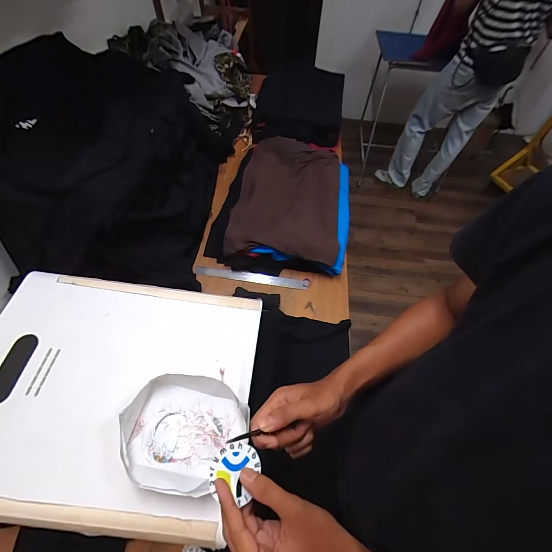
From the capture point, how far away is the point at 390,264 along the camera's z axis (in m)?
1.89

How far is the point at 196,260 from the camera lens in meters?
0.88

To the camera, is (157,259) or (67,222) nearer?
(67,222)

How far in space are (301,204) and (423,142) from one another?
1697 millimetres

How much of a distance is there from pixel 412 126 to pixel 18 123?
209.6 centimetres

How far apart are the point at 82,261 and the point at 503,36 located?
2.06 meters

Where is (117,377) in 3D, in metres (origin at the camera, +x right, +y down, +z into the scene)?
(-0.289, 0.185, 0.537)

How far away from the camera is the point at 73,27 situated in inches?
38.92

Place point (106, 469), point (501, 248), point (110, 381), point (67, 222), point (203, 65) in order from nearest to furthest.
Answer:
point (501, 248), point (106, 469), point (110, 381), point (67, 222), point (203, 65)

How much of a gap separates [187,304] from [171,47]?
0.99 meters

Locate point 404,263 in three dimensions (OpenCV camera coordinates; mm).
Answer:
(828, -80, 1904)

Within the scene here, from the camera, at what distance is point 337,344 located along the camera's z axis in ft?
2.40

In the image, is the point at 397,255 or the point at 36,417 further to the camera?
the point at 397,255

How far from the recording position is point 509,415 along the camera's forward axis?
307mm

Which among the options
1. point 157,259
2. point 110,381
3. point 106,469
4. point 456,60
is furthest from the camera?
point 456,60

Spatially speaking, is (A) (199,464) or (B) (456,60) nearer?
(A) (199,464)

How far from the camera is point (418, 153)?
7.129 ft

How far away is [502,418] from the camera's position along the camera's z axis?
0.31m

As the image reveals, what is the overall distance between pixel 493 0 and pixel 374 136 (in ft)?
2.93

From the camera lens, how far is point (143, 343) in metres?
0.57

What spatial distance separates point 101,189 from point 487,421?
74.6 cm

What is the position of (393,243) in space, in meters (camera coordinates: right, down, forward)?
(0.788, -0.222, 1.984)

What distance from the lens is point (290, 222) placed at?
894mm
